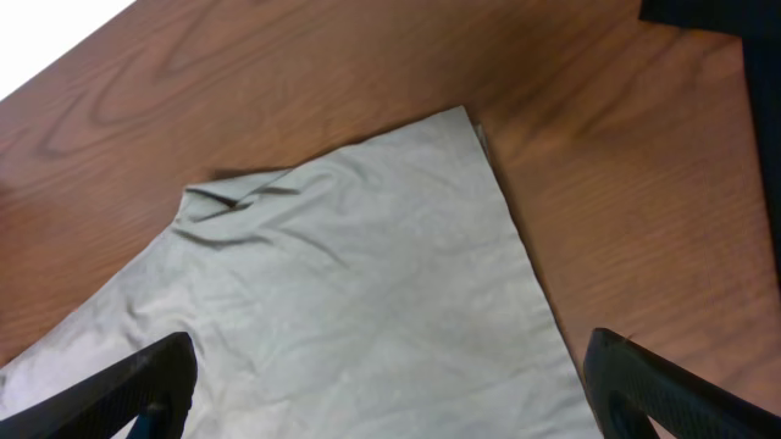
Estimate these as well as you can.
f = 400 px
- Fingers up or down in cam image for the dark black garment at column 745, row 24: Up
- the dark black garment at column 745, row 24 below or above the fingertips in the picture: Above
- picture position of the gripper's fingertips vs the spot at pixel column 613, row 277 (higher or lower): Lower
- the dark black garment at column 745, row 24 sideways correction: 8.6 in to the right
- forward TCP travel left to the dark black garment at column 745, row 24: 7.8 in
